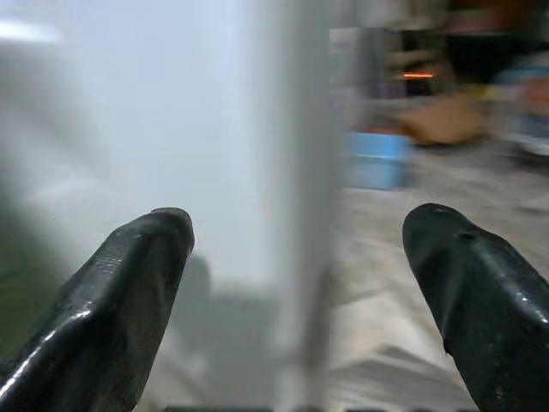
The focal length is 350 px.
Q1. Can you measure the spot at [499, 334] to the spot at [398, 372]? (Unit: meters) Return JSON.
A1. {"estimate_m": 0.900}

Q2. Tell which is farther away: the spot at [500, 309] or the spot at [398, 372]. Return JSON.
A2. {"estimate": "spot at [398, 372]"}

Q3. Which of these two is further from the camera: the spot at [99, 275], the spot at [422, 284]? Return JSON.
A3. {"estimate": "spot at [422, 284]"}

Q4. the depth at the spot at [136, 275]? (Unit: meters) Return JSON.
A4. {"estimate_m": 0.065}

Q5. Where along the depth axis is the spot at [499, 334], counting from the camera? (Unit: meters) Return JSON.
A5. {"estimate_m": 0.063}

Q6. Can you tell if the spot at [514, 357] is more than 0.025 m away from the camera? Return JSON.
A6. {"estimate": true}

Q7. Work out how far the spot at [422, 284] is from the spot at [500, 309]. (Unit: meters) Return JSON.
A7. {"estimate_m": 0.029}

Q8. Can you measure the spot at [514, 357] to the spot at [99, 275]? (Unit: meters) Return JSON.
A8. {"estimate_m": 0.075}

